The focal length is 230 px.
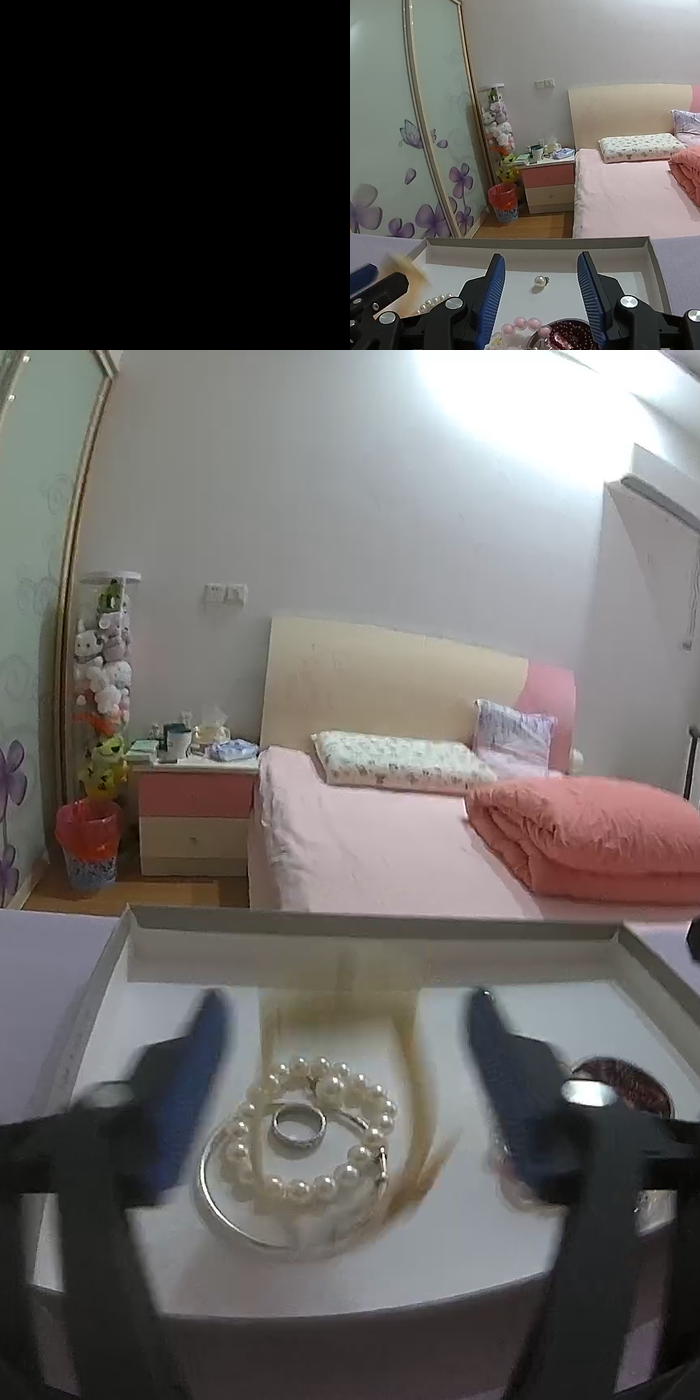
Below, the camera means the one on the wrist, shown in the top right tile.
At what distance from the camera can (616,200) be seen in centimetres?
105.6

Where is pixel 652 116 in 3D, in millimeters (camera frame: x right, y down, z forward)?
(1105, -548, 1772)

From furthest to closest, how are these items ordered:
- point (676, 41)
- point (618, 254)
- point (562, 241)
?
point (676, 41) > point (562, 241) > point (618, 254)

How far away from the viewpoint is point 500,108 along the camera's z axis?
1981 millimetres

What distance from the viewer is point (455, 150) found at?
70.84 inches

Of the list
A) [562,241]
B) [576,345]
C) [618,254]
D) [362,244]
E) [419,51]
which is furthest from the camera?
[419,51]

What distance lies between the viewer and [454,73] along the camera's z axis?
5.986ft

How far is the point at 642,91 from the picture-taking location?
174.6 centimetres

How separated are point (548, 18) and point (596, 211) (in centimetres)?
183.8

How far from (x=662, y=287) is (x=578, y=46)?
2.126 meters

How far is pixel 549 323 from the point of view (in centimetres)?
18.7

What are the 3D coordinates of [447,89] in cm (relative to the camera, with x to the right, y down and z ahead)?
(-63.3, -70.7, 172.5)

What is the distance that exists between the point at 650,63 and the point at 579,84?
2.349 ft

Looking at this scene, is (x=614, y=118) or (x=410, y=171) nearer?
(x=410, y=171)

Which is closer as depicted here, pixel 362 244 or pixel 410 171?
pixel 362 244

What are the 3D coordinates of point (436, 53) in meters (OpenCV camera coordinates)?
(-0.714, -0.991, 1.574)

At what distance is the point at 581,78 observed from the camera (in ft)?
6.265

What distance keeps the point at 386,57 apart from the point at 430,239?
4.339ft

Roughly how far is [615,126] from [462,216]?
1.502 meters

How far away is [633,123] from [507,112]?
1.167 m

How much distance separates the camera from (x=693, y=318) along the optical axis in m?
0.047

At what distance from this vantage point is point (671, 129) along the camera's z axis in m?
1.742

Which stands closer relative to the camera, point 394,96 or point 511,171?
point 394,96
